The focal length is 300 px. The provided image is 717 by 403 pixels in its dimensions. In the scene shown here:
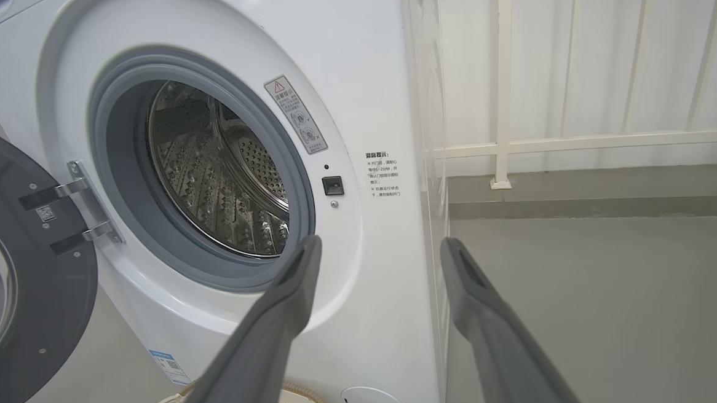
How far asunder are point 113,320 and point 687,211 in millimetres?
1785

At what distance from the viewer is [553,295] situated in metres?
0.697

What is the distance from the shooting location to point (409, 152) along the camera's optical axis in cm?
26.5

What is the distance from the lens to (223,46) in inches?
11.30

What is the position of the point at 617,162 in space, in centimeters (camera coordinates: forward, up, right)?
(103.0, 14.1, 93.7)

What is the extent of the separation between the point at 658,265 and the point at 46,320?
4.030 feet

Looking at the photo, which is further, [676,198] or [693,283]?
[676,198]

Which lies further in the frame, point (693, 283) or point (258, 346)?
point (693, 283)

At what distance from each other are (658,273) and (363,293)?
2.607 feet

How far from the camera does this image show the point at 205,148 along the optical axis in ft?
2.208

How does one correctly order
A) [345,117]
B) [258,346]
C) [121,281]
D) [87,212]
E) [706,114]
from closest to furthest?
[258,346]
[345,117]
[87,212]
[121,281]
[706,114]

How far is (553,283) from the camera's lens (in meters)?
0.730

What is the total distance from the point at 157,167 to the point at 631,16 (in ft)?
4.043

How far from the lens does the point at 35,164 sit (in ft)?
1.305

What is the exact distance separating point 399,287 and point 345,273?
0.071 meters

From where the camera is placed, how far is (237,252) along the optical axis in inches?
20.72

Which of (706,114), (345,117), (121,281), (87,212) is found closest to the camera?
(345,117)

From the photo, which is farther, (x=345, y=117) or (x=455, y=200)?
(x=455, y=200)

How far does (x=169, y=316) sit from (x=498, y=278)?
736mm

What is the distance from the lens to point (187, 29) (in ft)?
0.947

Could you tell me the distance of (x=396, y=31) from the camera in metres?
0.225

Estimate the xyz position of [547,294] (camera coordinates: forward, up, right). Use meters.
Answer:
(0.704, -0.224, 0.453)

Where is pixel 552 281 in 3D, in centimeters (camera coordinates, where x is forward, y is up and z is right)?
(73.7, -20.1, 48.7)
